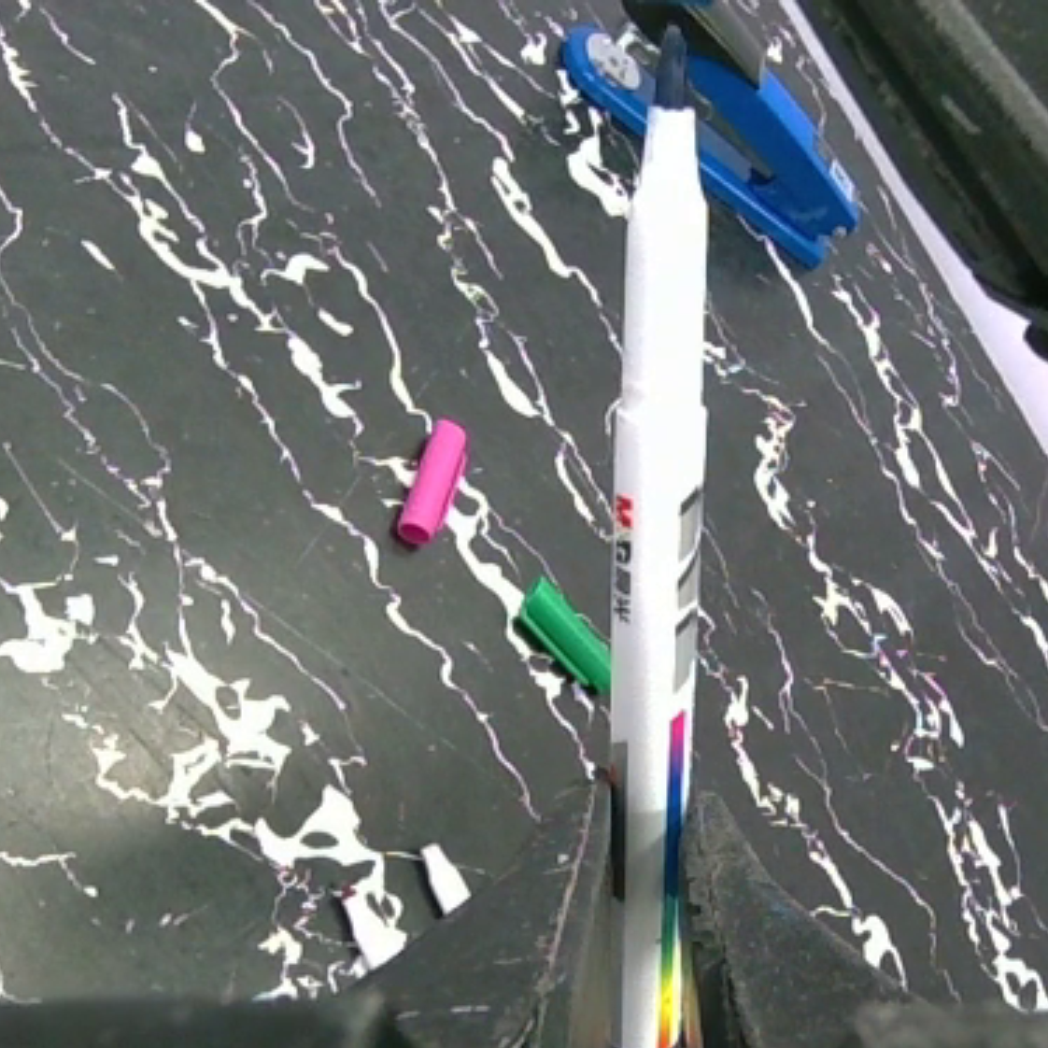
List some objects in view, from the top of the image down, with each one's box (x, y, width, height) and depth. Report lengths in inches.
blue stapler: [560, 0, 300, 266], 19.3 in
pink marker cap: [395, 420, 73, 126], 13.4 in
green marker cap: [518, 577, 93, 118], 13.7 in

